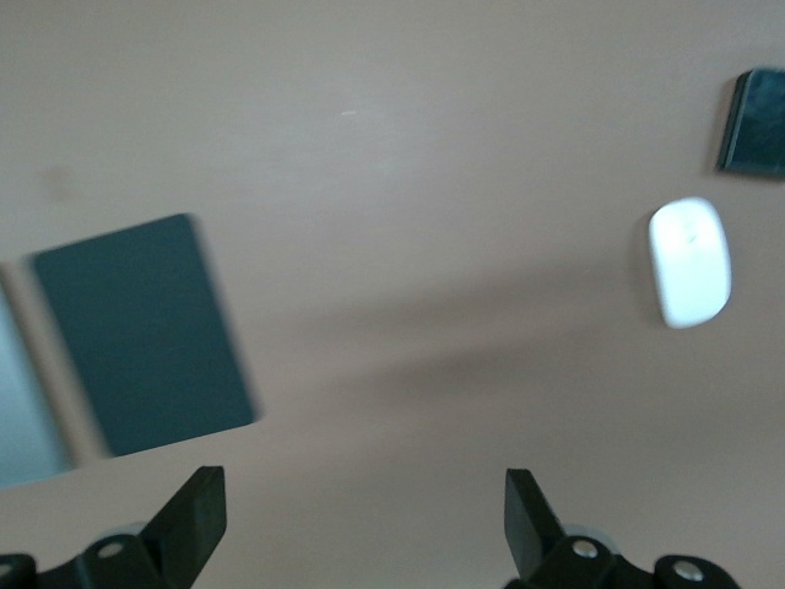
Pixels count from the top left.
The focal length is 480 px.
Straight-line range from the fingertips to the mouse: 381 millimeters.
